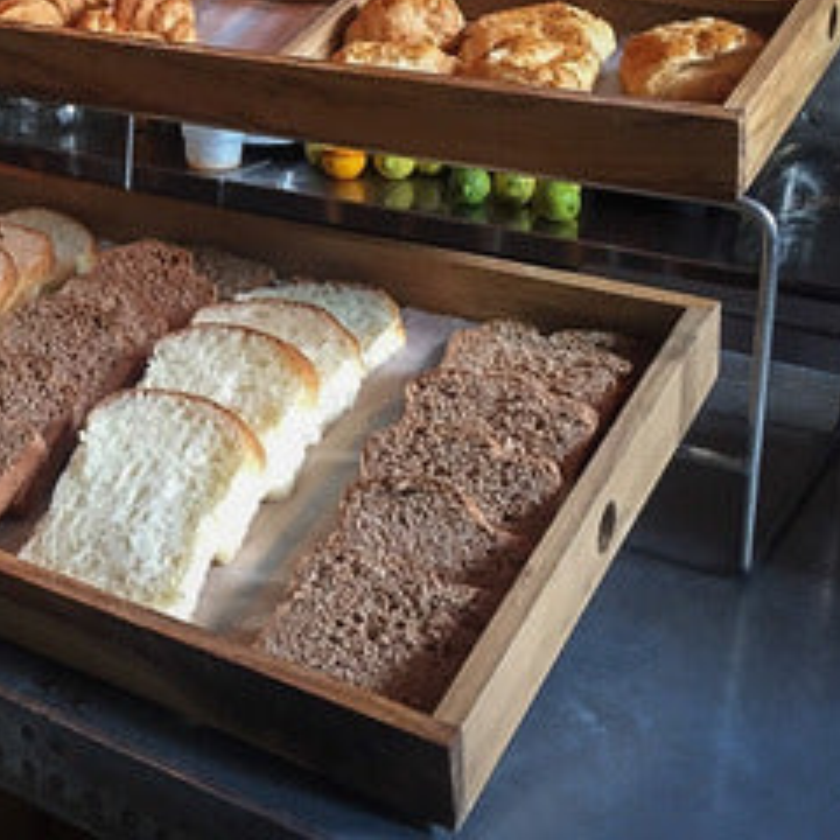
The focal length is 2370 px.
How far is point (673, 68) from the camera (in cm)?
134.5
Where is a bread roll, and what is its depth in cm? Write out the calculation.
Position in the image: (691, 61)
Endpoints: (621, 71), (764, 47)
Span in pixels = sqrt((764 - 621)^2 + (71 - 47)^2) = 145 px
Real span ≈ 8.3 cm
Depth = focal length * real span / span in pixels = 2370 * 8.3 / 145 = 135.7 cm
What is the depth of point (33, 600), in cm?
123.9
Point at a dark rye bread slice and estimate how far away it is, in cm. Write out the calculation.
Position in the image: (376, 624)
Endpoints: (278, 607), (474, 642)
Span in pixels = sqrt((474 - 278)^2 + (642 - 607)^2) = 199 px
Real span ≈ 10.2 cm
Depth = focal length * real span / span in pixels = 2370 * 10.2 / 199 = 121.5 cm
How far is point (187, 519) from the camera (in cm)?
128.6
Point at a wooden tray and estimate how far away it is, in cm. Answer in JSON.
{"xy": [166, 645], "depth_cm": 119.2}
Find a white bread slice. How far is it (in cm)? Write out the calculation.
Position in the image: (148, 498)
Endpoints: (78, 579), (225, 411)
Span in pixels = sqrt((225 - 78)^2 + (579 - 411)^2) = 223 px
Real span ≈ 12.4 cm
Depth = focal length * real span / span in pixels = 2370 * 12.4 / 223 = 131.8 cm
